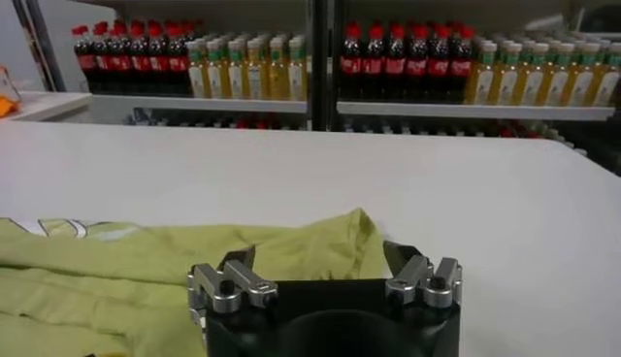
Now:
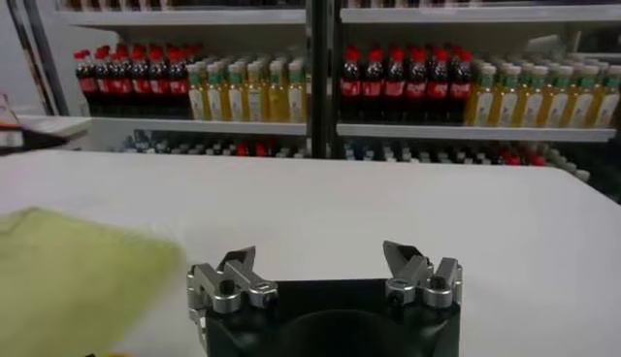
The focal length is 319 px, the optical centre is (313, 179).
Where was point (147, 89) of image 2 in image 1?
[147, 66]
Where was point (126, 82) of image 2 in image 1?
[125, 59]
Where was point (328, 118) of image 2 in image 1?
[328, 97]
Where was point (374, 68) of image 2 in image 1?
[374, 45]
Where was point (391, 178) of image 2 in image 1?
[390, 150]
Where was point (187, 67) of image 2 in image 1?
[187, 44]
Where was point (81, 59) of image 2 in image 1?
[80, 35]
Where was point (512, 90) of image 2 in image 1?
[513, 68]
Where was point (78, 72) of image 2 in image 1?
[76, 48]
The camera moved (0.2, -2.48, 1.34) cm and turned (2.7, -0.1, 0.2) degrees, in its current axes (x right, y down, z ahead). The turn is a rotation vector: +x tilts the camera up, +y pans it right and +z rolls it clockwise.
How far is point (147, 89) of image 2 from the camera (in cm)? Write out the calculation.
Same point in image 1: (147, 66)
Lens distortion: small
Without the rotation = (147, 66) rotated by (-2.7, 0.1, -0.2) degrees = (150, 83)
Disparity in y = 83 - 89 = -6 px, too small to triangulate
Estimated depth ≈ 114.3 cm
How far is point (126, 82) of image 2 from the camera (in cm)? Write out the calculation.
Same point in image 1: (125, 59)
Lens distortion: small
Without the rotation = (125, 59) rotated by (-2.7, 0.1, -0.2) degrees = (128, 77)
Disparity in y = 77 - 82 = -5 px, too small to triangulate
Estimated depth ≈ 114.1 cm
